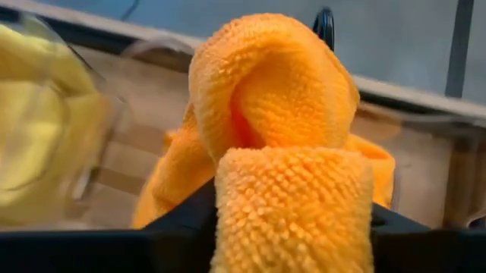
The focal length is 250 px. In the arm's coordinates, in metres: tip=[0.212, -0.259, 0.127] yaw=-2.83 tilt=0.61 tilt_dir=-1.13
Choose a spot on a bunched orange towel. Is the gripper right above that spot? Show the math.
Bunched orange towel: at (281, 90)
Spot straight below the gripper: (271, 178)
Error right in the picture ≈ 0.005 m
Error up in the picture ≈ 0.028 m
Picture right, in the arm's axes = (cos(yaw), sin(yaw)) = (cos(-2.83), sin(-2.83)) = (-0.952, -0.307)
Picture up, in the arm's axes = (-sin(yaw), cos(yaw)) = (0.307, -0.952)
Move = error right × picture right + error up × picture up = 0.005 × (-0.952, -0.307) + 0.028 × (0.307, -0.952) = (0.004, -0.028) m
New position = tip + move = (0.212, -0.259) + (0.004, -0.028) = (0.216, -0.287) m
Length of the move = √(0.004² + (-0.028)²) = 0.028 m
Lined up (within 0.02 m)? 0.028 ≥ 0.02, so no
